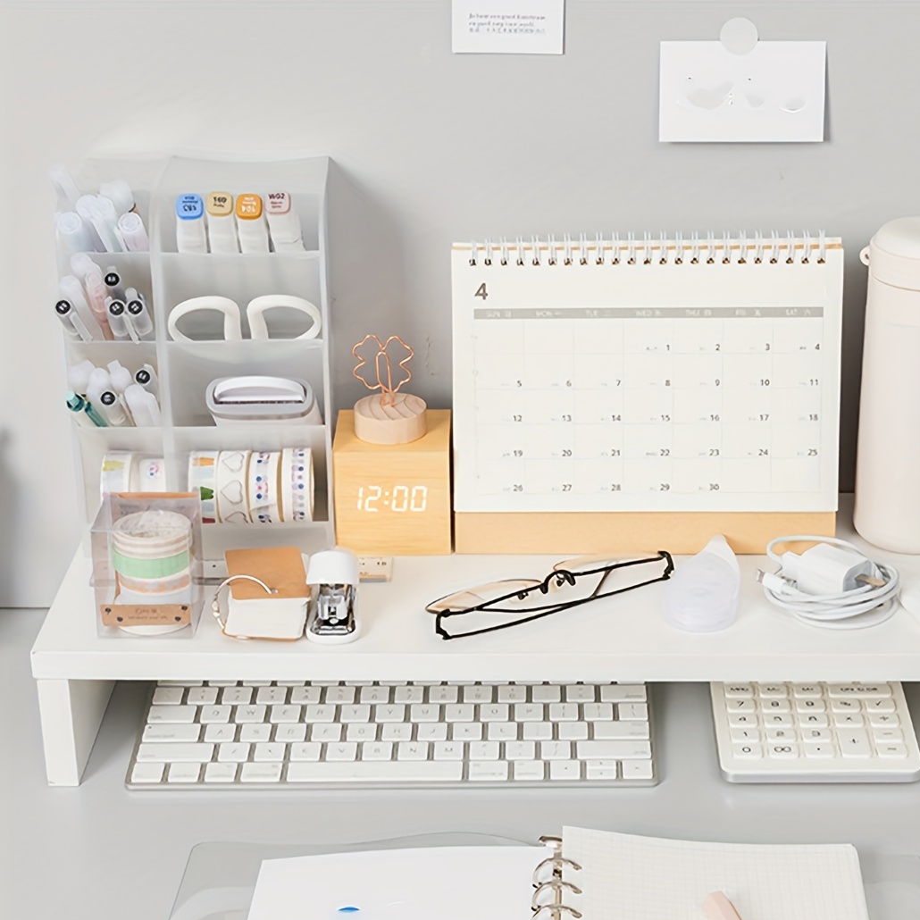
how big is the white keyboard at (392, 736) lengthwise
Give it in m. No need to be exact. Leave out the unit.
0.27
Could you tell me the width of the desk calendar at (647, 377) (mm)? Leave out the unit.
214
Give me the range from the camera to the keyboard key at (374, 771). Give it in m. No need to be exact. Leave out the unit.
1.16
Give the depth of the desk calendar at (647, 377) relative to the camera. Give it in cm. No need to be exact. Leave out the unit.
122
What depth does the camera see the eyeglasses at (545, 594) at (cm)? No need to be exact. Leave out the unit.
120
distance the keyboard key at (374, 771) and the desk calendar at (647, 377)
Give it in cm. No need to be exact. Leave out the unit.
26
